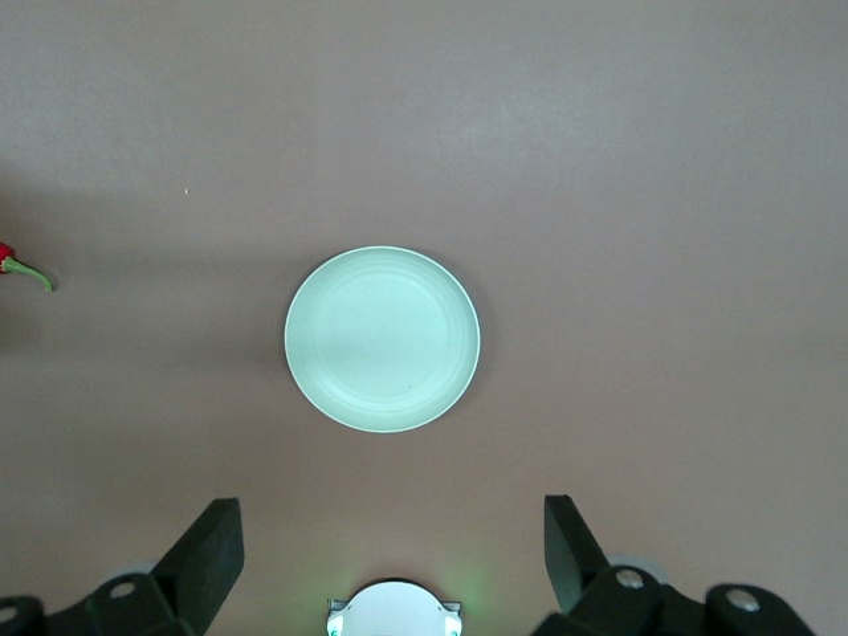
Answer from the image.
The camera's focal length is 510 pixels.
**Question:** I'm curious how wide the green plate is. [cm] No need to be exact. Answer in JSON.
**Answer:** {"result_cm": 22}

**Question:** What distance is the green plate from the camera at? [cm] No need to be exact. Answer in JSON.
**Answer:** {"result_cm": 60}

